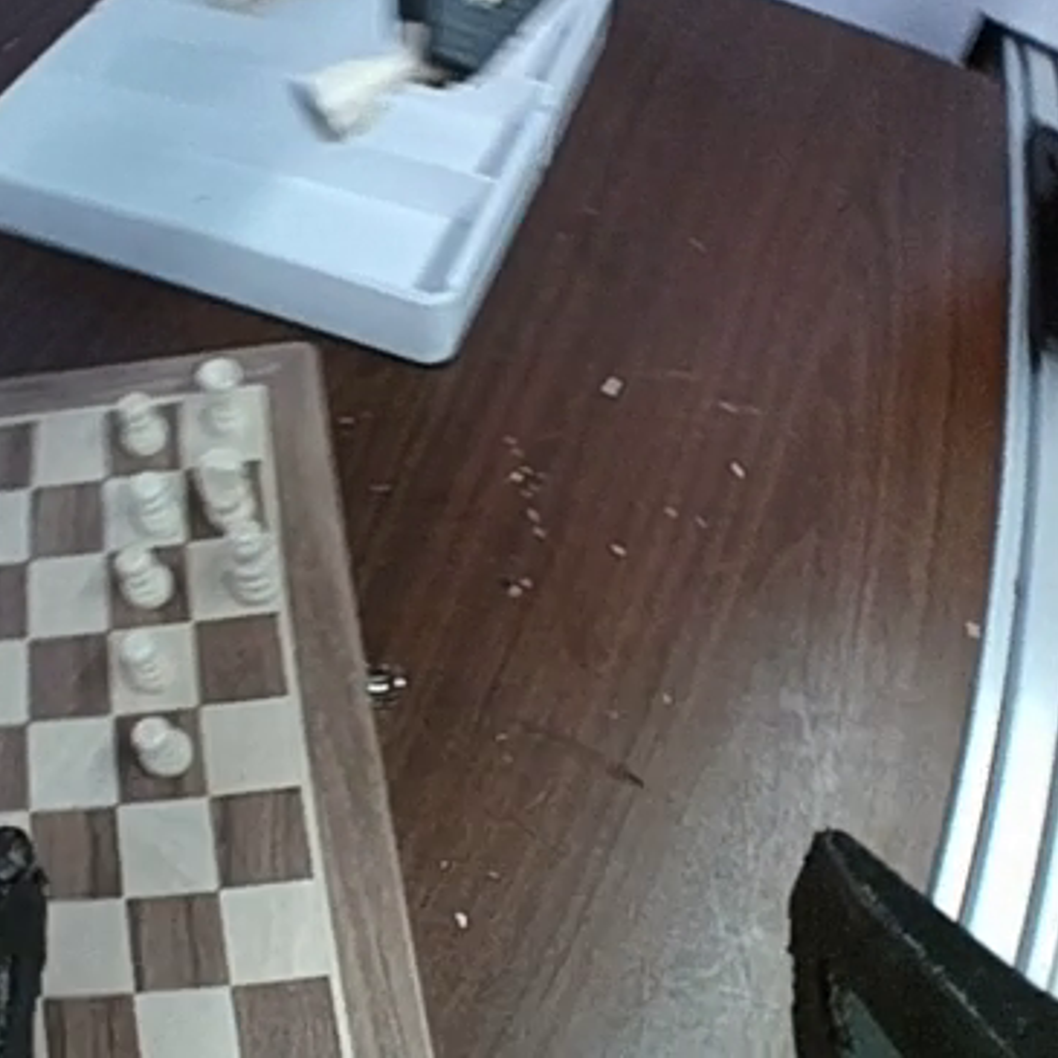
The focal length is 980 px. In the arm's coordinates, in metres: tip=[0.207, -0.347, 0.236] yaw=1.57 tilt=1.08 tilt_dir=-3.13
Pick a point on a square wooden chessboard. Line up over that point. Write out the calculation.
Square wooden chessboard: pixel (227, 897)
Going straight down, the gripper lands at: (436, 986)
Error right in the picture ≈ -0.063 m
Error up in the picture ≈ 0.025 m
Picture right, in the arm's axes = (cos(yaw), sin(yaw)) = (cos(1.57), sin(1.57)) = (0.001, 1.000)
Picture up, in the arm's axes = (-sin(yaw), cos(yaw)) = (-1.000, 0.001)
Move = error right × picture right + error up × picture up = -0.063 × (0.001, 1.000) + 0.025 × (-1.000, 0.001) = (-0.025, -0.063) m
Goal = tip + move = (0.207, -0.347) + (-0.025, -0.063) = (0.182, -0.410) m
Length of the move = √((-0.025)² + (-0.063)²) = 0.068 m
Lined up already (within 0.02 m)? 0.068 ≥ 0.02, so no
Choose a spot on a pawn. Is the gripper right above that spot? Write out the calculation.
Pawn: pixel (163, 746)
Going straight down, the gripper lands at: (436, 986)
Error right in the picture ≈ -0.081 m
Error up in the picture ≈ 0.066 m
Picture right, in the arm's axes = (cos(yaw), sin(yaw)) = (cos(1.57), sin(1.57)) = (0.001, 1.000)
Picture up, in the arm's axes = (-sin(yaw), cos(yaw)) = (-1.000, 0.001)
Move = error right × picture right + error up × picture up = -0.081 × (0.001, 1.000) + 0.066 × (-1.000, 0.001) = (-0.066, -0.081) m
Goal = tip + move = (0.207, -0.347) + (-0.066, -0.081) = (0.141, -0.428) m
Length of the move = √((-0.066)² + (-0.081)²) = 0.104 m
Lined up (within 0.02 m)? 0.104 ≥ 0.02, so no
